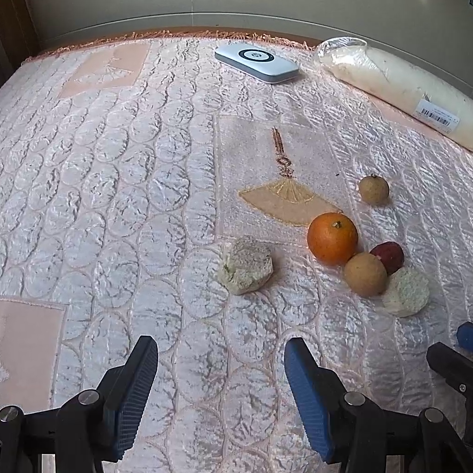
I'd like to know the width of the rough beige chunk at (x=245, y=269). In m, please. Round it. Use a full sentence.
The rough beige chunk at (x=245, y=269) is approximately 0.03 meters in width.
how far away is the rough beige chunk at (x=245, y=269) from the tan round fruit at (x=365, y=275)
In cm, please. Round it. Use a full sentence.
distance from the tan round fruit at (x=365, y=275) to the rough beige chunk at (x=245, y=269) is roughly 7 centimeters
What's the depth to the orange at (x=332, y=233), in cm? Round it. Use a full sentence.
The depth of the orange at (x=332, y=233) is 16 centimeters.
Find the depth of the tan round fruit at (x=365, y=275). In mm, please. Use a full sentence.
From the viewpoint of this photo, the tan round fruit at (x=365, y=275) is 154 millimeters away.
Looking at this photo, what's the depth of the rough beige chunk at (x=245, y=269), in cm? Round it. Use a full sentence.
From where the picture was taken, the rough beige chunk at (x=245, y=269) is about 16 centimeters away.
